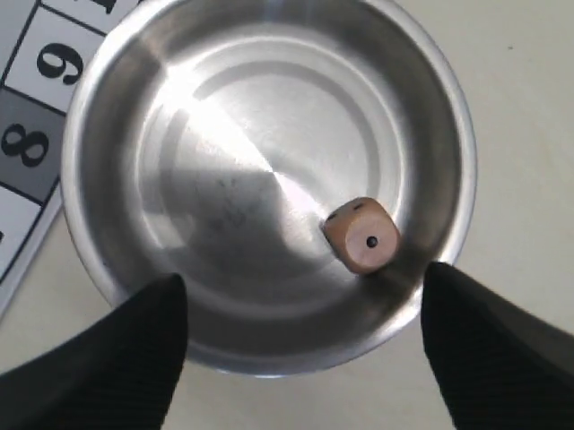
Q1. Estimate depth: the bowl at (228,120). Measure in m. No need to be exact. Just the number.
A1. 0.23

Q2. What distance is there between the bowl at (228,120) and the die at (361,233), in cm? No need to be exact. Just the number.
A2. 9

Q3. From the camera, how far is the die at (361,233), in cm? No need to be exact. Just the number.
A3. 21

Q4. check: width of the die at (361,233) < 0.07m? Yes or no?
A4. Yes

